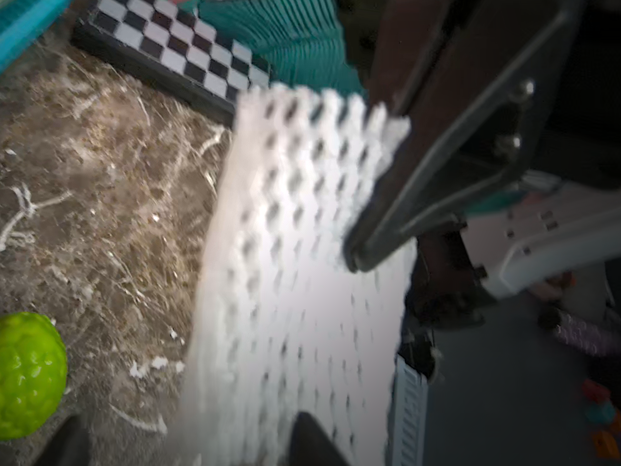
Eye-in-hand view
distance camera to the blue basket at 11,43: 0.276 m
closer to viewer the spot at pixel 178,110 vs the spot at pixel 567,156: the spot at pixel 567,156
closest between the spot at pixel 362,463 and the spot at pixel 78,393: the spot at pixel 362,463
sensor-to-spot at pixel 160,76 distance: 0.492 m
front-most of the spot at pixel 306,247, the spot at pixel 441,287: the spot at pixel 306,247
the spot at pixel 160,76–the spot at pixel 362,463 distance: 0.474 m
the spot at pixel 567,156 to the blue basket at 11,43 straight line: 0.349 m
